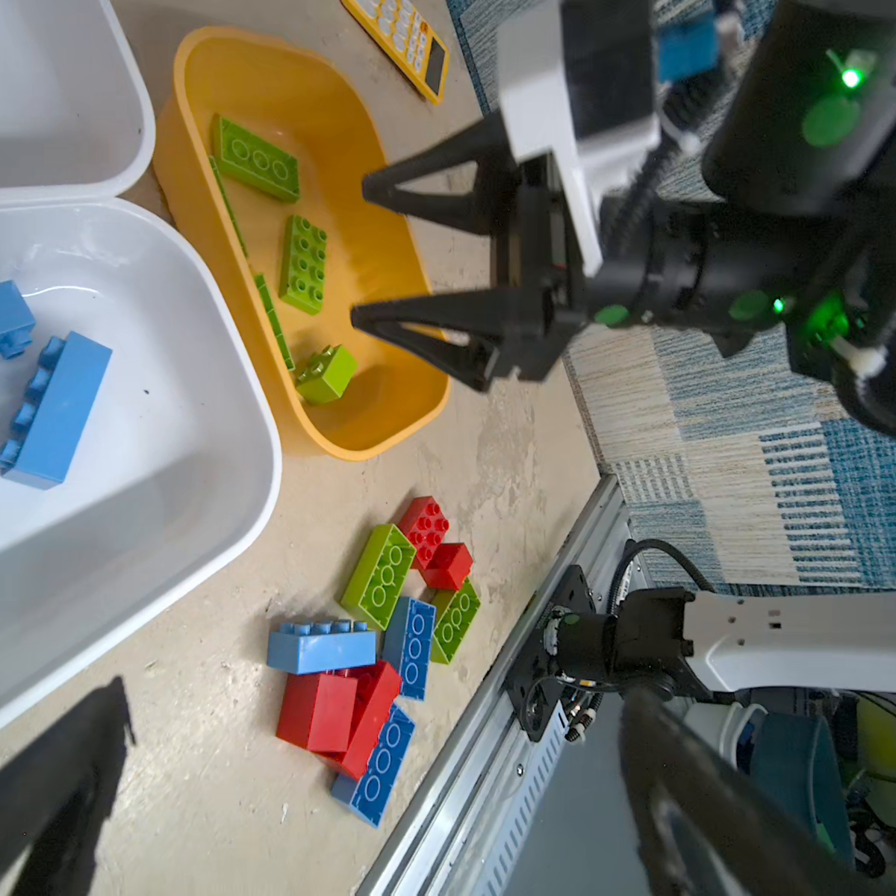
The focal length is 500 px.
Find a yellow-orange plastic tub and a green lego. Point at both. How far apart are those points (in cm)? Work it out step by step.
Yellow-orange plastic tub: pixel (246, 76), depth: about 31.9 cm
Green lego: pixel (255, 163), depth: about 34.7 cm
Difference across the image: about 3.7 cm
Depth difference = 34.7 - 31.9 = 2.8 cm
Distance = sqrt(difference across the image^2 + depth difference^2) = sqrt(3.7^2 + 2.8^2) = 4.6 cm
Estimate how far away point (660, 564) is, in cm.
76.9
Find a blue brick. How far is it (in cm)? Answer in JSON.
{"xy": [36, 455], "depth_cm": 21.2}
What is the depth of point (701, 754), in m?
0.073
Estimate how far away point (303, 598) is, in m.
0.338
